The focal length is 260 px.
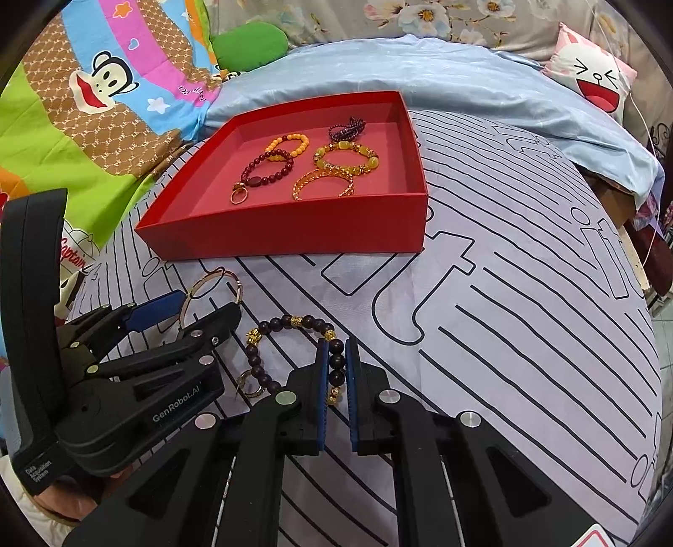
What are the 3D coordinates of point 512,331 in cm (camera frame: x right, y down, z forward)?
(10.6, 3.0, 13.1)

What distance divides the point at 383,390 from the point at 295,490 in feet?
0.290

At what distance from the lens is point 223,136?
0.965 feet

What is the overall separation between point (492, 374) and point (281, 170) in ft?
0.871

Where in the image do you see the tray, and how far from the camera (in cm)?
(294, 233), 17.0 cm

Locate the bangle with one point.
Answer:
(235, 280)

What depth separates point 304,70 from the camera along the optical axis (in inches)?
19.55

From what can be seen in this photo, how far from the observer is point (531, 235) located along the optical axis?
0.542 ft

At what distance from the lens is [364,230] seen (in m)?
0.161

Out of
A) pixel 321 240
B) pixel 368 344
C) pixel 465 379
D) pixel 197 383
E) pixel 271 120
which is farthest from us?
pixel 271 120

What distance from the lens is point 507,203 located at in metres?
0.188

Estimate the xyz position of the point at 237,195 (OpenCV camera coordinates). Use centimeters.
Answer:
(-10.9, -9.5, 25.7)

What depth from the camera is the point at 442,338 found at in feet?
0.459

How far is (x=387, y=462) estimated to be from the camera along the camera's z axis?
4.29 inches

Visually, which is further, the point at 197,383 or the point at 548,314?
the point at 548,314

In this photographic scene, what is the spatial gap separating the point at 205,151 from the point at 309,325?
0.865 ft

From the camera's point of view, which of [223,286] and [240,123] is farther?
[240,123]

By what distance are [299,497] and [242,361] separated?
92mm

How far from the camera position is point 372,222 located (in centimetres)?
15.3
